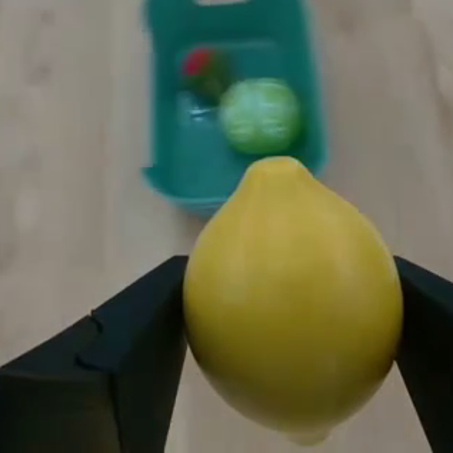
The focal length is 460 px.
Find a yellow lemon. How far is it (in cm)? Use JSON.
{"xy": [290, 313], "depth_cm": 8.2}
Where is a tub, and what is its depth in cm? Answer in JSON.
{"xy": [227, 86], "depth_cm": 31.7}
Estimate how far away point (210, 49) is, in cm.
34.1
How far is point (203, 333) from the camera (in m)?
0.09
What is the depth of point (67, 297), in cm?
29.0
